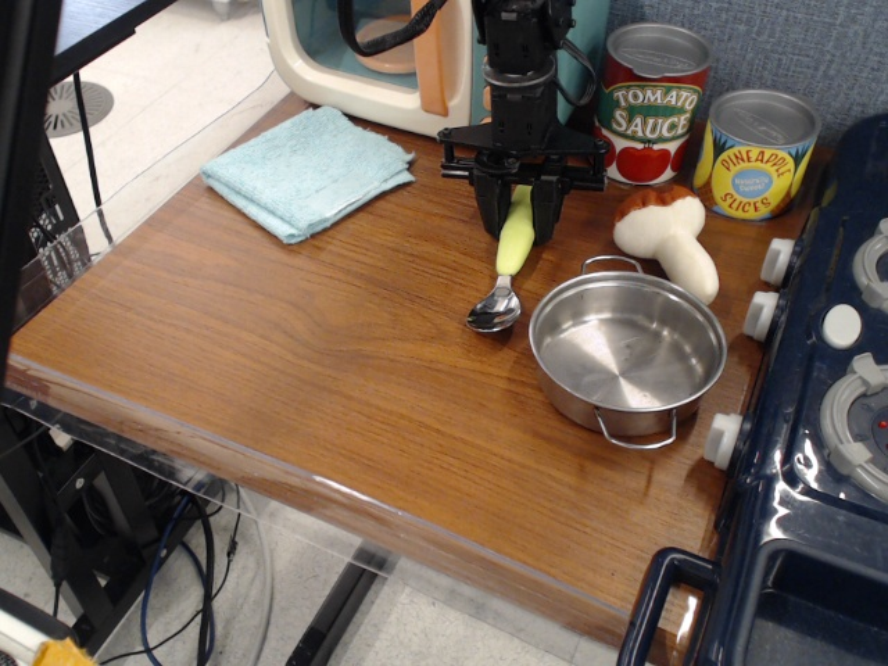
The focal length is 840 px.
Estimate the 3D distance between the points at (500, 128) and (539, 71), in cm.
4.2
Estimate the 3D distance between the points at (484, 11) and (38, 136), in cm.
32.8
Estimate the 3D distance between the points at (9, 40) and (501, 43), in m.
0.32
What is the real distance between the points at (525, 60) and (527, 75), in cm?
0.9
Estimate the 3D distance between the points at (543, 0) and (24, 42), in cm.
33.2
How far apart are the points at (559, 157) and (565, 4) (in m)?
0.09
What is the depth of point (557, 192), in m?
0.49
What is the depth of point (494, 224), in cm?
52.5
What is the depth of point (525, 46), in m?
0.44
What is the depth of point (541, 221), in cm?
51.2
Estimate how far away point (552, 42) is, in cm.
43.9
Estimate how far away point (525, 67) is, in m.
0.45
